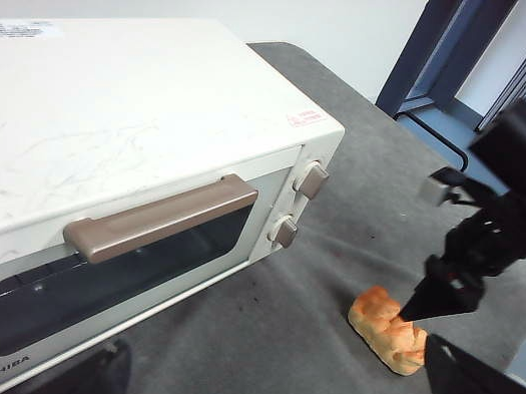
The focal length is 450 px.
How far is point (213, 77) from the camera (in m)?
0.411
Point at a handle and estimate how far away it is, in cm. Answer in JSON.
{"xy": [101, 240], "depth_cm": 25.8}
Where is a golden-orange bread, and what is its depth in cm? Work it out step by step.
Pixel: (393, 336)
Opposite edges: (372, 348), (402, 319)
Size in the image = sqrt((402 - 372)^2 + (348 - 319)^2) = 42 px
Actual size: about 4.8 cm
Distance = focal length * actual size / size in the image = 450 * 4.8 / 42 = 51.4 cm
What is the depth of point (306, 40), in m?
1.181
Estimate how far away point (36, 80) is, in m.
0.318
